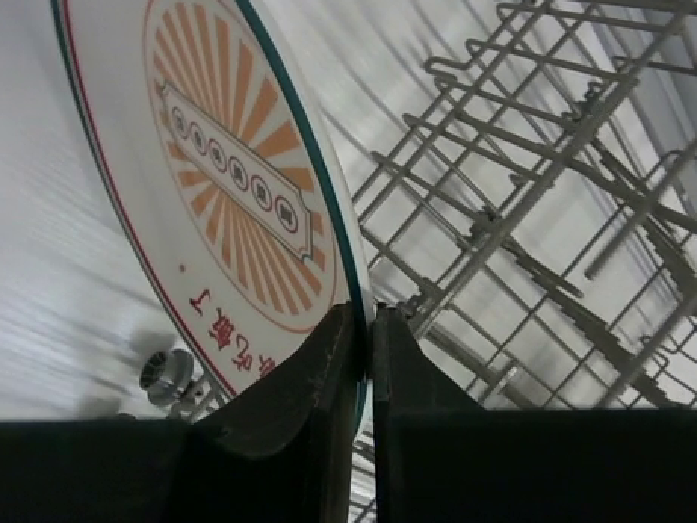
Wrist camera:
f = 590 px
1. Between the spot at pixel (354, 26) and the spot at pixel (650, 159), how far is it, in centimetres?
Straight-line distance, the spot at pixel (650, 159) to the spot at pixel (354, 26): 31.0 centimetres.
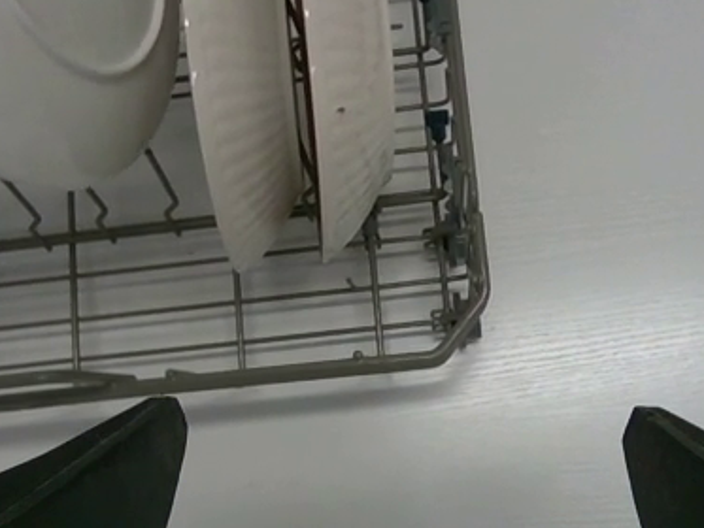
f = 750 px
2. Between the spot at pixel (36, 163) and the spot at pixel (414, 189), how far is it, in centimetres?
Straight-line distance, the spot at pixel (414, 189) to the spot at pixel (36, 163): 27.4 centimetres.
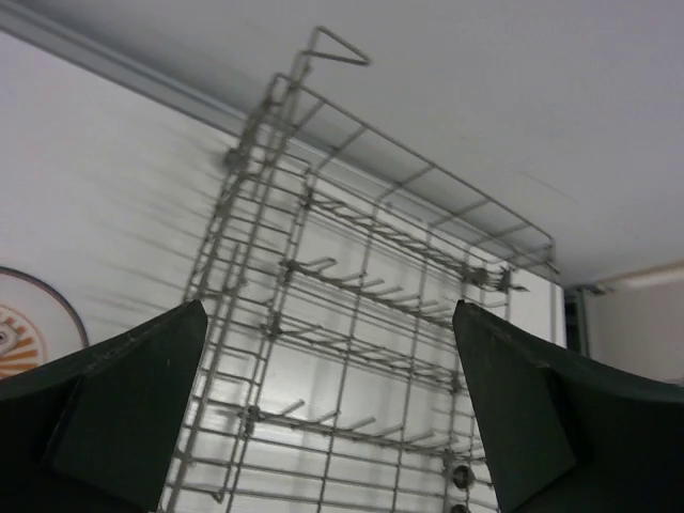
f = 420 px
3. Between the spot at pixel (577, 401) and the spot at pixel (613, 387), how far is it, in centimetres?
Straight-line distance, the spot at pixel (613, 387) to the spot at pixel (577, 401): 0.6 centimetres.
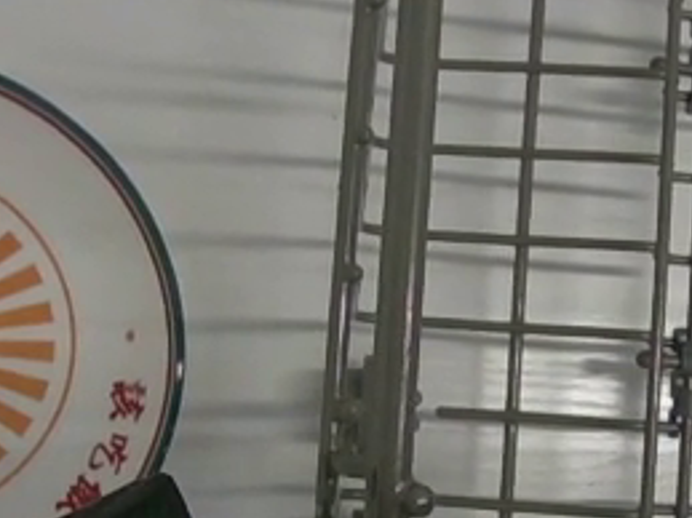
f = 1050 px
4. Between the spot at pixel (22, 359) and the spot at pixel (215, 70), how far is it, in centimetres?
Straight-line distance, the spot at pixel (215, 70) to the spot at pixel (22, 359): 11.9 centimetres.
